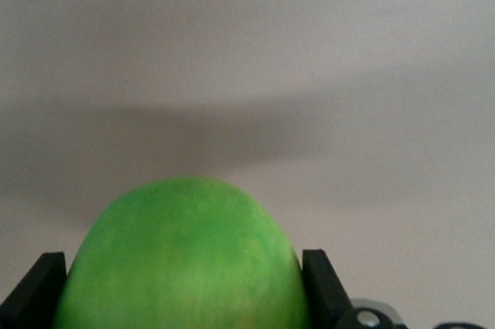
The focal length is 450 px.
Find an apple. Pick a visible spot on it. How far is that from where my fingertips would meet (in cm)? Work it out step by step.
Where the fingertips would meet: at (184, 262), depth ≈ 16.4 cm
Apple: at (183, 285), depth ≈ 11.3 cm
Forward = object depth − fingertip depth = 11.3 − 16.4 = -5.1 cm
Right of the fingertips ≈ 0.3 cm
Down from the fingertips ≈ -1.2 cm
Straight-line distance = √(forward² + right² + down²) = √((-5.1)² + 0.3² + (-1.2)²) = 5.2 cm
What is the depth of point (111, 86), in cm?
21.2
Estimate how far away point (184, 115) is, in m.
0.220
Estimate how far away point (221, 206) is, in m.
0.139
